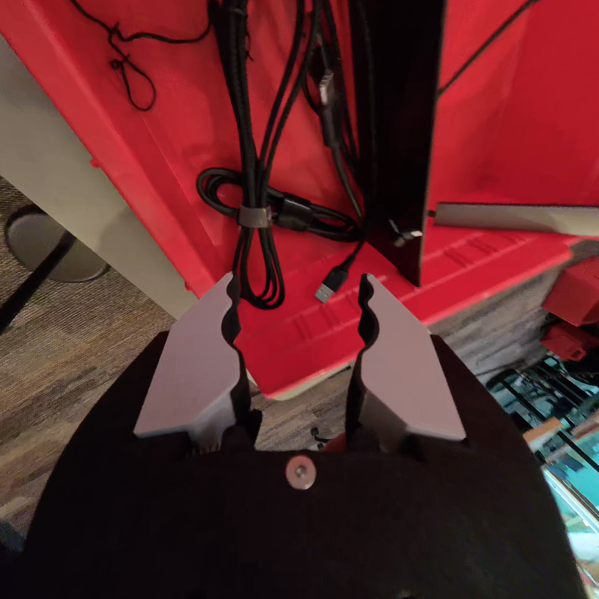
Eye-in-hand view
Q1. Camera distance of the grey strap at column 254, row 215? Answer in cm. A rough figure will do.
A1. 15 cm.

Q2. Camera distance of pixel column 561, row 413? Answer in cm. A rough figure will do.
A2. 310 cm.

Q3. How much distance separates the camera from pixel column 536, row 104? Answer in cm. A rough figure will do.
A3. 19 cm.

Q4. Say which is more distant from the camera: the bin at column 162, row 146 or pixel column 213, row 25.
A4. The bin at column 162, row 146.

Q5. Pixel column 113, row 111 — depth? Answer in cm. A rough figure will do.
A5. 11 cm.

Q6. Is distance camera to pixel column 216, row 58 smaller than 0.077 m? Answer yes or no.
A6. No.

